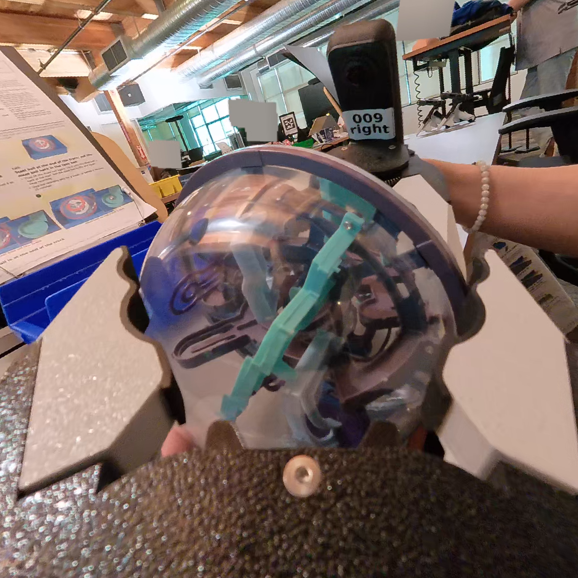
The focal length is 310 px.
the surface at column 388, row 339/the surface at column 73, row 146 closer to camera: surface at column 388, row 339
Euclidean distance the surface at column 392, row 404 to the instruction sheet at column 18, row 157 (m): 0.675
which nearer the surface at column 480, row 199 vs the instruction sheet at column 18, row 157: surface at column 480, row 199
